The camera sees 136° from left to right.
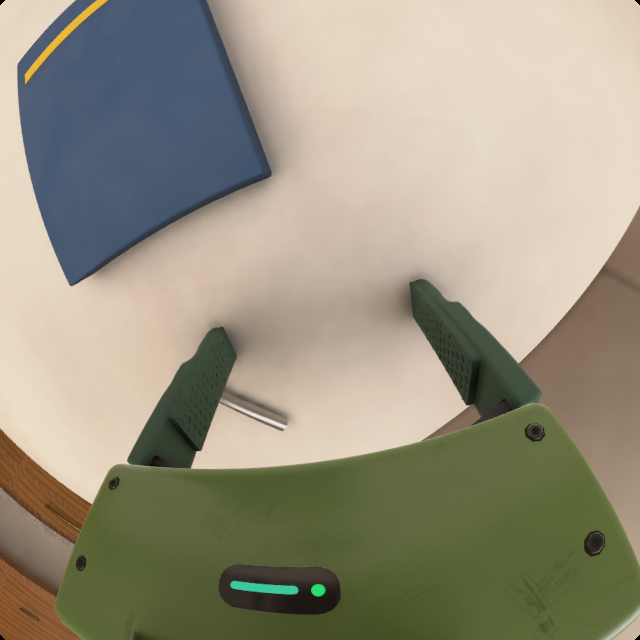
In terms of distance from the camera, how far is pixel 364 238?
12.6 cm

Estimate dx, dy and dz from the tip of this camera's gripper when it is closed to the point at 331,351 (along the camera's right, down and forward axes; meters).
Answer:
(0.008, 0.017, 0.010)

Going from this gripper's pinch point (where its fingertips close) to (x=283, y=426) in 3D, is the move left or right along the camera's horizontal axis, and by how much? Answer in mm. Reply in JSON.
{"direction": "left", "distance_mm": 23}

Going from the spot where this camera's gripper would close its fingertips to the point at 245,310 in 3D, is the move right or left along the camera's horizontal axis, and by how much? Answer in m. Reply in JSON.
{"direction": "left", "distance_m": 0.039}

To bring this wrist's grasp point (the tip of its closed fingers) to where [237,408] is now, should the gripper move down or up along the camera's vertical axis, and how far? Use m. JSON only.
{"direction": "down", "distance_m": 0.057}

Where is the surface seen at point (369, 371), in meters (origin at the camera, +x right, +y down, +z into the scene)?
(0.031, 0.032, 0.163)

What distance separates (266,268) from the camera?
0.434ft

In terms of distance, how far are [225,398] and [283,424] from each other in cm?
4.3

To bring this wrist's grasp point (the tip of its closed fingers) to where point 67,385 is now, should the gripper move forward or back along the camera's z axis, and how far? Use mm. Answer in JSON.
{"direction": "forward", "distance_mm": 32}

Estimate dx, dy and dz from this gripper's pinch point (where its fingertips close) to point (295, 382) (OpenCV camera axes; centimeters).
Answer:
(-1.4, 3.8, 2.1)

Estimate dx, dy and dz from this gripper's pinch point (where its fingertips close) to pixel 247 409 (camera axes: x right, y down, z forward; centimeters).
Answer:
(-4.6, 5.8, 2.2)

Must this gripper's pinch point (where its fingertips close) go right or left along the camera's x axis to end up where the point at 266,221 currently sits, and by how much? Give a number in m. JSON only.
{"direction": "left", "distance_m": 0.024}

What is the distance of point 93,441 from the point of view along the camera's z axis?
221 millimetres

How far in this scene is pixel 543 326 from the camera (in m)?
0.150

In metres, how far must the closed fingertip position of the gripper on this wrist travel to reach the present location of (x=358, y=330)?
0.024

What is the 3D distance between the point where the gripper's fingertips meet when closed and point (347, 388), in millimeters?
53

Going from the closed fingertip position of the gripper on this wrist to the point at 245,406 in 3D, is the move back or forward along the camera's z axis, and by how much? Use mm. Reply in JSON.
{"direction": "forward", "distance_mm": 22}

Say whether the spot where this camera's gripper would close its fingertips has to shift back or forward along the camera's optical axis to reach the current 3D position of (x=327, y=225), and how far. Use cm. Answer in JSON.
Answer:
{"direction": "back", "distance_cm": 2.4}
